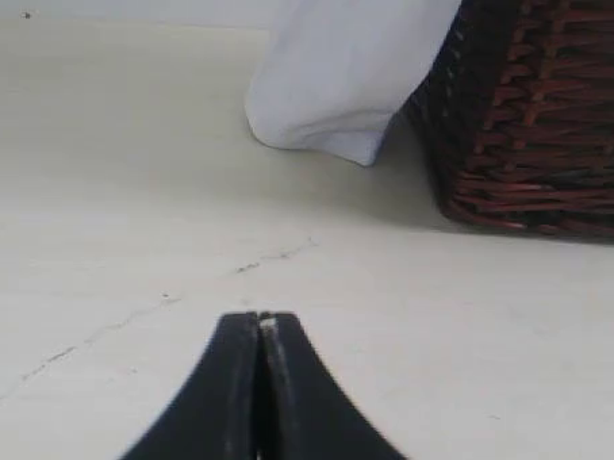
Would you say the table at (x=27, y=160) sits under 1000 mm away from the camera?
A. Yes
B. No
A.

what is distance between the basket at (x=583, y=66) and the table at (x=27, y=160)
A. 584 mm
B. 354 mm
B.

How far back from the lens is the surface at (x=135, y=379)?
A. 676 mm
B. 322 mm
B.

